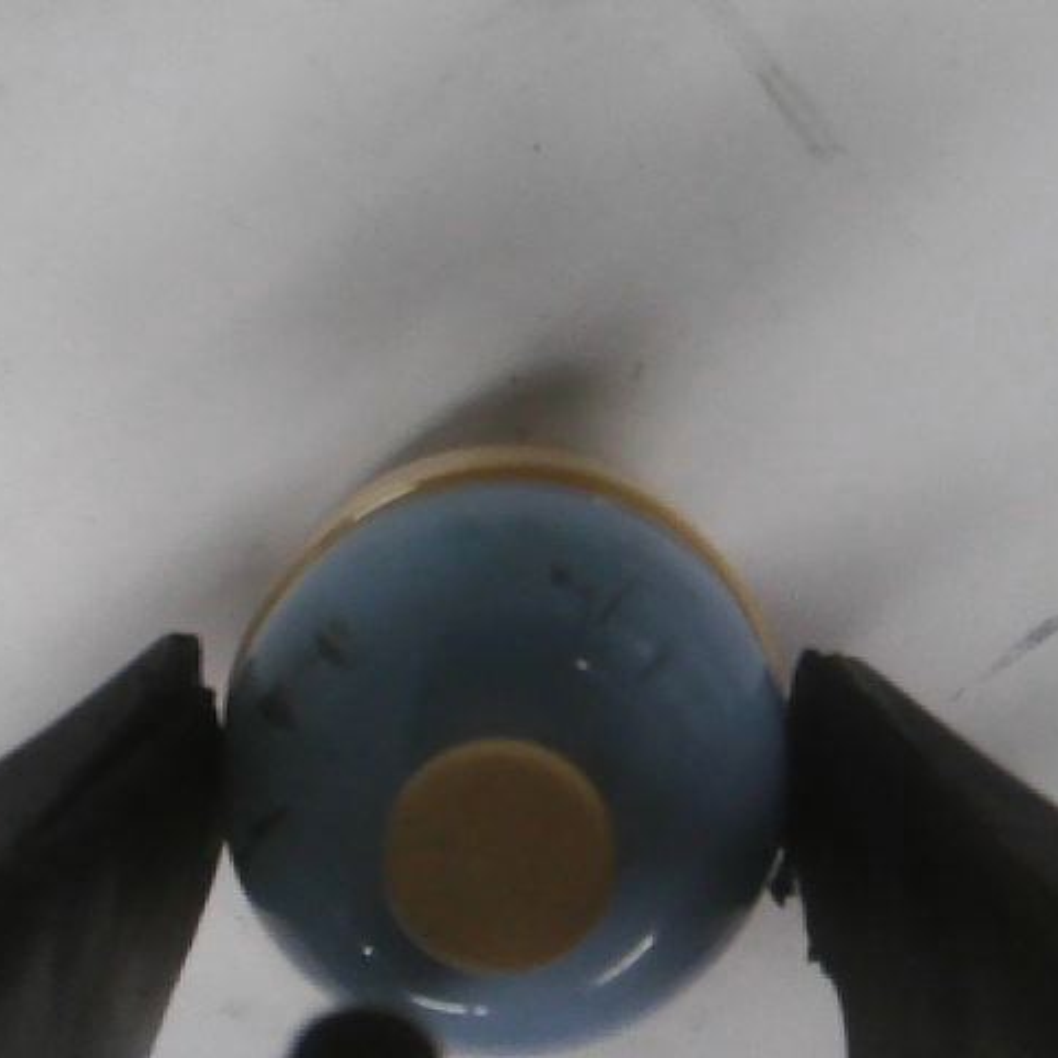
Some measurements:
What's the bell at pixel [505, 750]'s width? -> Close to 5.5 centimeters.
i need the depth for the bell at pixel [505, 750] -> Its depth is about 9.1 centimeters.
